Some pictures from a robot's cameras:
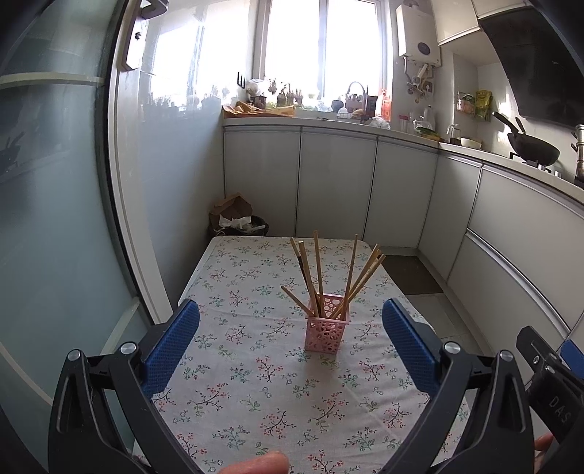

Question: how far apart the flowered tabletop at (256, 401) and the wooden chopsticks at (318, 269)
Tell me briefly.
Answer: Estimated: 27.4 cm.

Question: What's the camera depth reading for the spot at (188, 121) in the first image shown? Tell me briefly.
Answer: 64.8 cm or so.

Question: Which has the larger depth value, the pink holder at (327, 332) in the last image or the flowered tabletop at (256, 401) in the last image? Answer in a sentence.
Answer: The more distant is the pink holder.

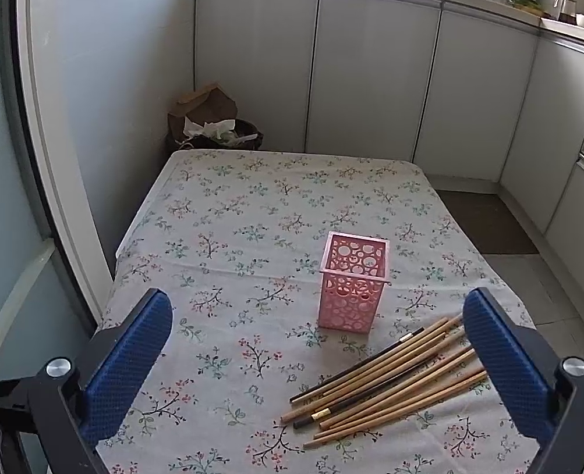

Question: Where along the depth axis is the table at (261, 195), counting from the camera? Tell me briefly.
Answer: Somewhere near 67.4 cm.

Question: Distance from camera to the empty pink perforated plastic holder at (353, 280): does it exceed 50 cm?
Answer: no

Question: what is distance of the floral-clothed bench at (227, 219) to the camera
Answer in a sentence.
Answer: It's about 60.8 cm away.

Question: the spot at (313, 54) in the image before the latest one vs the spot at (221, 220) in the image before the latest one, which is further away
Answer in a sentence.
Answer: That's the spot at (313, 54) in the image before the latest one.

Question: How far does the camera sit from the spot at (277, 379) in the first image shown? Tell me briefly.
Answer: Roughly 34.8 cm from the viewpoint.

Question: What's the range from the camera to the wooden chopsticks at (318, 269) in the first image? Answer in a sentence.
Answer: I'd say 43.5 cm.

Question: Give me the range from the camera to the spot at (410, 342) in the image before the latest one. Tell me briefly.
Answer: Close to 7.6 cm.

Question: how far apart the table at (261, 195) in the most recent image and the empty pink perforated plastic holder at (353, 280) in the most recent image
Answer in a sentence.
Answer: It's about 34.1 cm.

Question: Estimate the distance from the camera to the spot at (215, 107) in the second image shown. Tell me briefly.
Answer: Maybe 99.2 cm.

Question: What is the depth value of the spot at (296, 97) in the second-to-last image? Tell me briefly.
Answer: Roughly 143.5 cm from the viewpoint.

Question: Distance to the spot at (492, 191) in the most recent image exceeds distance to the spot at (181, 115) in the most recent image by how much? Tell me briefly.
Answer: Something like 38.0 cm.

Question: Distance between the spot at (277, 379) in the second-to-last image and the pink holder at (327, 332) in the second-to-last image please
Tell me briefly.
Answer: roughly 12.6 cm

